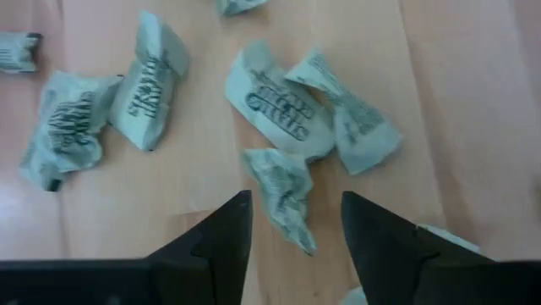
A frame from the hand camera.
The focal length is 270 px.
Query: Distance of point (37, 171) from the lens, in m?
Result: 0.137
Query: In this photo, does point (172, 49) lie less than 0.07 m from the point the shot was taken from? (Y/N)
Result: N
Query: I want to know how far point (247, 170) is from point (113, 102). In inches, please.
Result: 3.1
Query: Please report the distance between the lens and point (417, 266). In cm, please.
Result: 6.0
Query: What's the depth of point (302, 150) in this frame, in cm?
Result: 12.0
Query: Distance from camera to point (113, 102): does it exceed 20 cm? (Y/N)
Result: N
